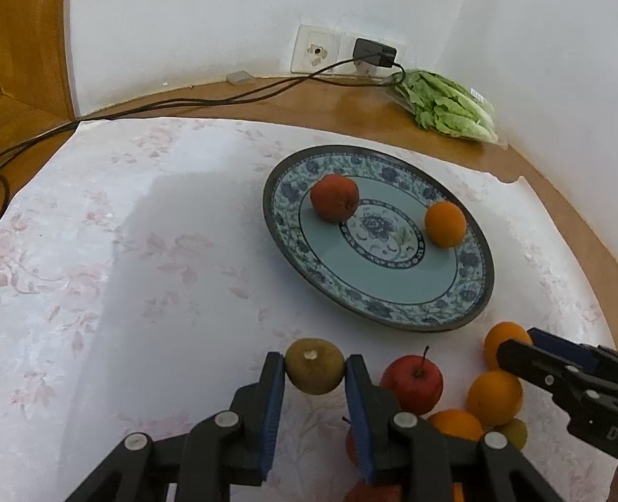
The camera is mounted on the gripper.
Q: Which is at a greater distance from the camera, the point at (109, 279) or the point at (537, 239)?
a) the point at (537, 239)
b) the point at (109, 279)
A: a)
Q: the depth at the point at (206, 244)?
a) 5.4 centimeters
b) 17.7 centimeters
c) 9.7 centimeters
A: b)
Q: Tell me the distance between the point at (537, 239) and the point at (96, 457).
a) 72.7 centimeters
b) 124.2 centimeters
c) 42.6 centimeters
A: c)
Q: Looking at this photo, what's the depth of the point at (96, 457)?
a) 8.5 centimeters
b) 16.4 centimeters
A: a)
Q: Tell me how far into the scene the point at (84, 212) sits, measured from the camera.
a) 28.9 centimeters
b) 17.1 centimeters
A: b)
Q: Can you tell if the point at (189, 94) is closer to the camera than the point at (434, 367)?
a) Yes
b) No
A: b)
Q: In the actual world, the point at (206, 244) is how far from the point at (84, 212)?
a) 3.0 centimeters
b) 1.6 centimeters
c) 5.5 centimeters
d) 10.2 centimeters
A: d)
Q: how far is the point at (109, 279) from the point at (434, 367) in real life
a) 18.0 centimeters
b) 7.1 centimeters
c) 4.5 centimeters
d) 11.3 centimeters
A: a)
